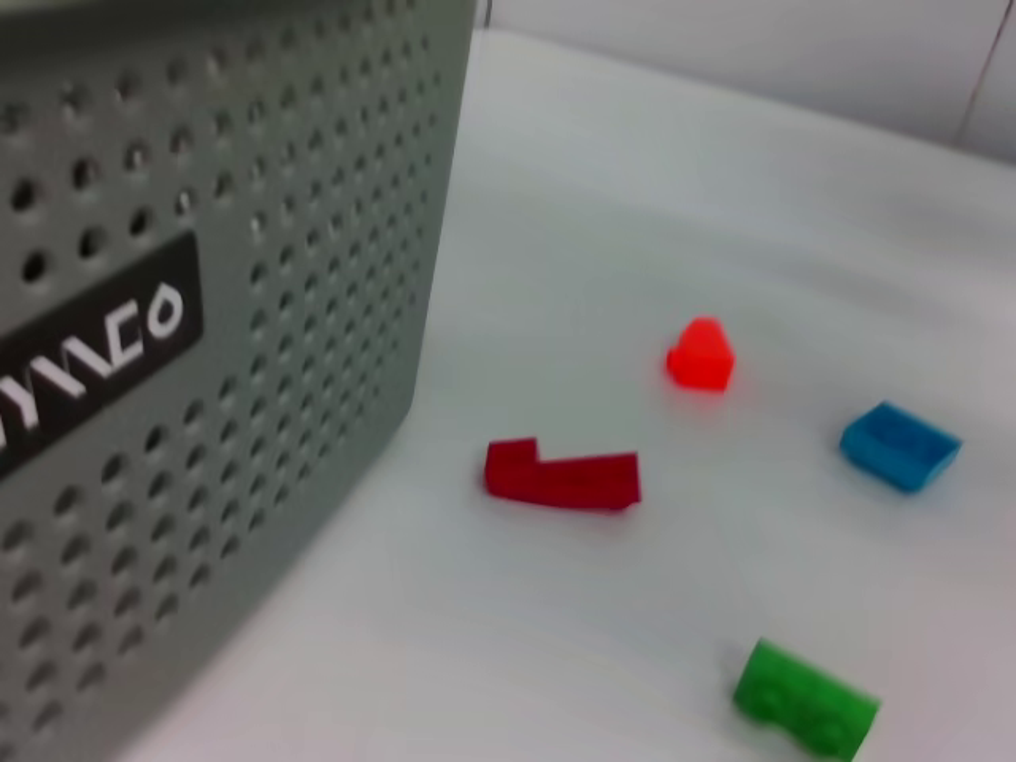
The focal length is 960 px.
Loading items starting from the right side of the image, is the blue block at pixel (x=891, y=443) loaded before or after the dark red block at pixel (x=600, y=483)?
before
Pushed sideways the short way to the frame's border, which border does the orange-red block at pixel (x=700, y=361) hit, left or right?
right
Would cropping away the left half of this picture keep the blue block at pixel (x=891, y=443) in view?
yes
A curtain is raised over the photo from its bottom edge. Which of the dark red block at pixel (x=600, y=483) or the orange-red block at pixel (x=700, y=361) gets covered first?
the dark red block
